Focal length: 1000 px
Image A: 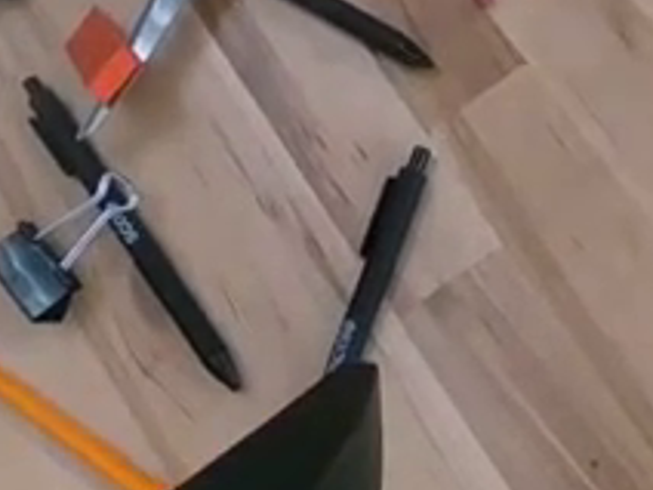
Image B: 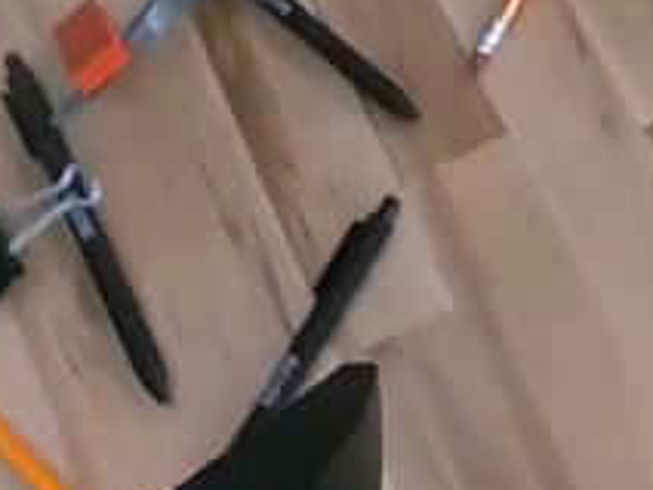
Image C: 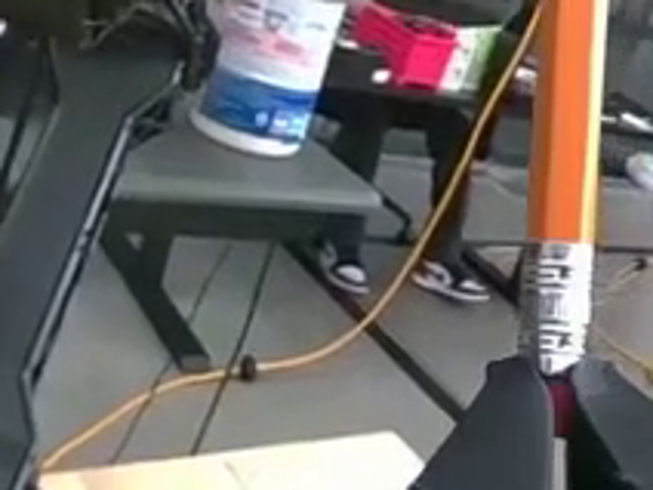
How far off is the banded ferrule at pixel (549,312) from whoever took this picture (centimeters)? about 10.2 cm
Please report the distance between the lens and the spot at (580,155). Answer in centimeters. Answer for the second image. about 34.5 cm
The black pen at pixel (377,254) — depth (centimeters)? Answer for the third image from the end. about 33.6 cm
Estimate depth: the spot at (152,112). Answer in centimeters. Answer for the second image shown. about 37.5 cm
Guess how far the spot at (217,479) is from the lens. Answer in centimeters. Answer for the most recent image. about 71.0 cm
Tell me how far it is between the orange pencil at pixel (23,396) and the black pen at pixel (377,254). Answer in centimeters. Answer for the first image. about 13.2 cm
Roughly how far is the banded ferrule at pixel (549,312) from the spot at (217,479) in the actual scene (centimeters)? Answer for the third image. about 63.4 cm
